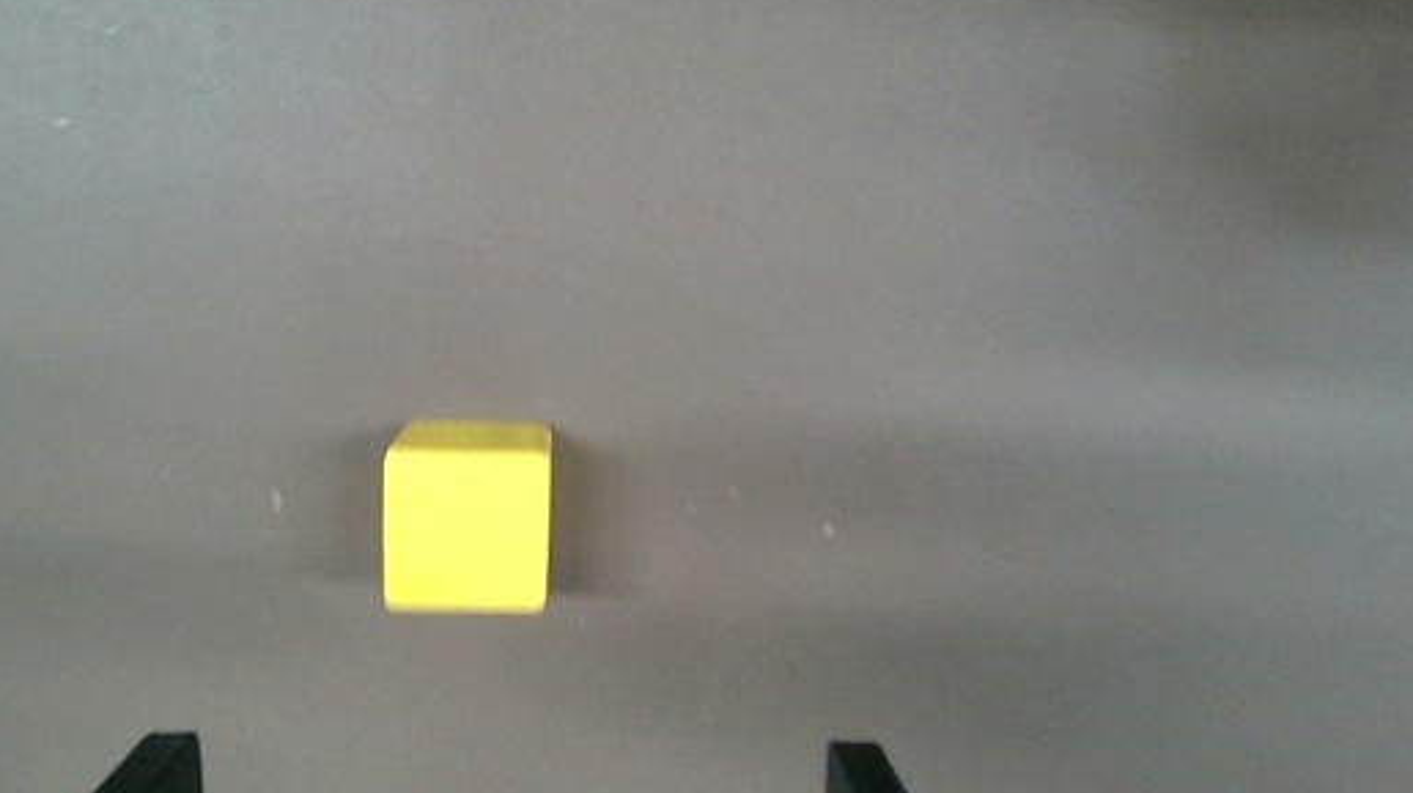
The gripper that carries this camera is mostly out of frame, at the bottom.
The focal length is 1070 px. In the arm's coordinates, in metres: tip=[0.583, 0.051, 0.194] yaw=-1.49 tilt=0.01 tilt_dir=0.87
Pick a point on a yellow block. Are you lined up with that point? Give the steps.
Yellow block: pixel (467, 484)
Where the gripper would land: (561, 489)
Gap right in the picture ≈ -0.026 m
Gap up in the picture ≈ 0.012 m
Picture right, in the arm's axes = (cos(yaw), sin(yaw)) = (cos(-1.49), sin(-1.49)) = (0.081, -0.997)
Picture up, in the arm's axes = (-sin(yaw), cos(yaw)) = (0.997, 0.081)
Move = gap right × picture right + gap up × picture up = -0.026 × (0.081, -0.997) + 0.012 × (0.997, 0.081) = (0.010, 0.027) m
New position = tip + move = (0.583, 0.051) + (0.010, 0.027) = (0.593, 0.078) m
Length of the move = √(0.010² + 0.027²) = 0.029 m
Lined up (within 0.02 m)? 0.029 ≥ 0.02, so no
